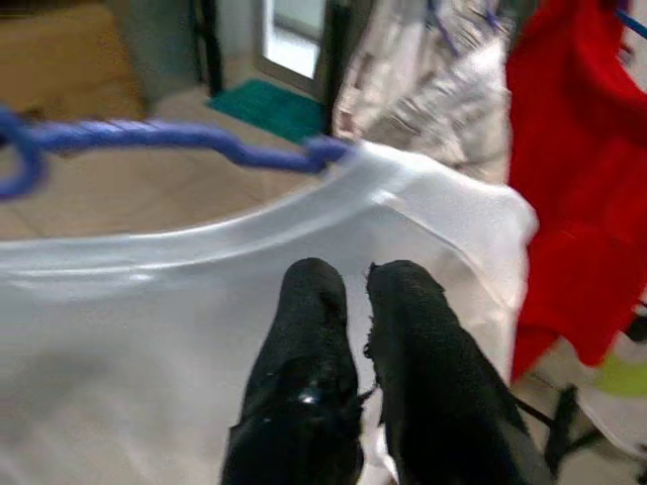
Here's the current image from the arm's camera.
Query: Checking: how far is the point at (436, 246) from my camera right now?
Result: Around 19 cm
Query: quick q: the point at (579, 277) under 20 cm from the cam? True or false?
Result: False
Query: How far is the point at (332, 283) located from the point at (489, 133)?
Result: Around 41 cm
